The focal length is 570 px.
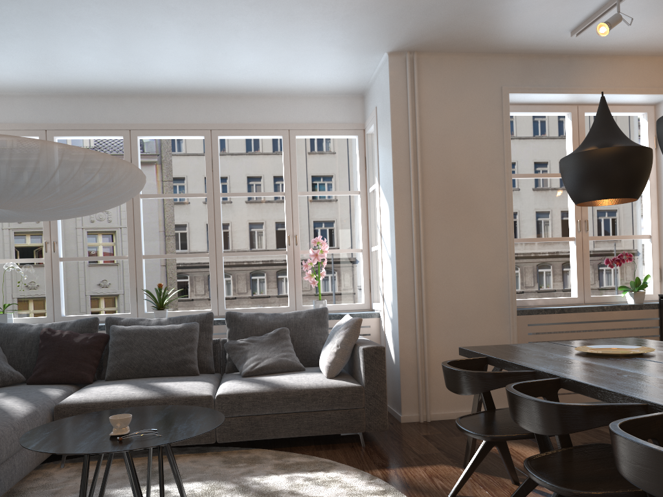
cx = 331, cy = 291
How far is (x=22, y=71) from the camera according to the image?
173 inches

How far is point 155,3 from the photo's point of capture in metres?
3.43

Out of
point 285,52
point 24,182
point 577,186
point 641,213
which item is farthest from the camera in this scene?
point 641,213

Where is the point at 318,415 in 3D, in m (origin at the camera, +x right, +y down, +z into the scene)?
(-0.08, 0.79, 3.66)

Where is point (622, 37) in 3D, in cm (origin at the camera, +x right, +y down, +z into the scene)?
(212, -186, 418)

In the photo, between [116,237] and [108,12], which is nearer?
[108,12]

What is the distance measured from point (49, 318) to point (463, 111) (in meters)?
3.80

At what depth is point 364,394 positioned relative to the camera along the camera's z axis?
3712 mm

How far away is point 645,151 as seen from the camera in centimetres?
262

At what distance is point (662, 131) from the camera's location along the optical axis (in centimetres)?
213

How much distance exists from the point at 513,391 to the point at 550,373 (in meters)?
0.39

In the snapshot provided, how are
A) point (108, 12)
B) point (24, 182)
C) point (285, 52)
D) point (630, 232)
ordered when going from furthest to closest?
point (630, 232)
point (285, 52)
point (108, 12)
point (24, 182)

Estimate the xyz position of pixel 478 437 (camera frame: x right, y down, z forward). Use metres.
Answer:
(0.63, 0.63, 2.48)

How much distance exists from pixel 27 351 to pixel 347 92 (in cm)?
339

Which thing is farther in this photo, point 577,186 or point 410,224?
point 410,224

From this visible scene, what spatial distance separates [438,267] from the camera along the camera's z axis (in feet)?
14.3

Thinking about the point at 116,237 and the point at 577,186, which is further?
the point at 116,237

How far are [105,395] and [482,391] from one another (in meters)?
2.37

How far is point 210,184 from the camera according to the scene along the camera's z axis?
5056 millimetres

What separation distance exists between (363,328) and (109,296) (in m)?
58.2

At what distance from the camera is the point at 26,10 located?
3.45m

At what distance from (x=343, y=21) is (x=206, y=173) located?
74.6 inches

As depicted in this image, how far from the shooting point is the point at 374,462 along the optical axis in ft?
11.1
